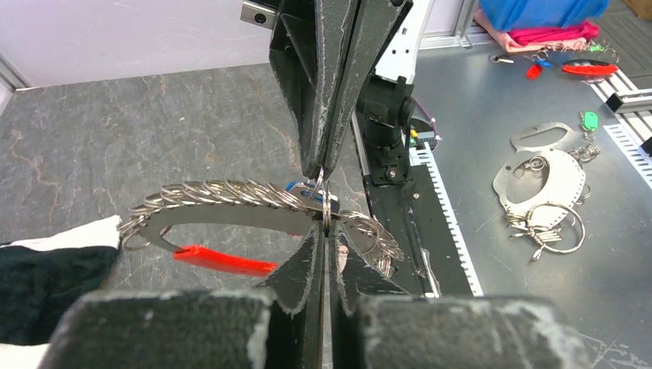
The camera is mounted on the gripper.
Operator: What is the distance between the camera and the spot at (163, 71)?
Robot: Roughly 0.797 metres from the viewpoint.
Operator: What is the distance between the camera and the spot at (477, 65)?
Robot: Roughly 0.739 metres from the viewpoint.
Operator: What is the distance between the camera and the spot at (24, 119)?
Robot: Roughly 0.694 metres from the viewpoint.
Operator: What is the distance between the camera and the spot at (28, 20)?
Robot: Roughly 0.674 metres from the viewpoint.
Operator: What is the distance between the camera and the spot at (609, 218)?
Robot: Roughly 0.526 metres from the viewpoint.
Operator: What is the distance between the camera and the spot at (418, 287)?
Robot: Roughly 0.479 metres from the viewpoint.
